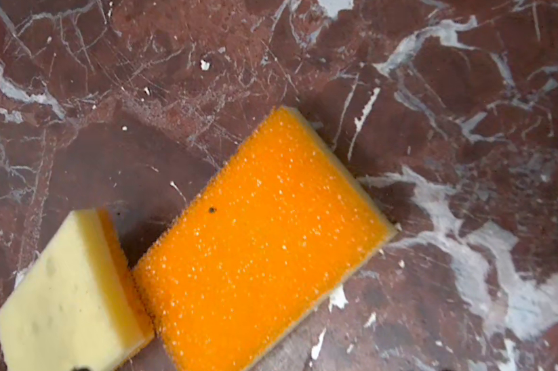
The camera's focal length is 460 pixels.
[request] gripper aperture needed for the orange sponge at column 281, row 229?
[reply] I'd say 6.9 centimetres.
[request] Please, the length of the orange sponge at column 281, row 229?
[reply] 11.5 centimetres end to end.
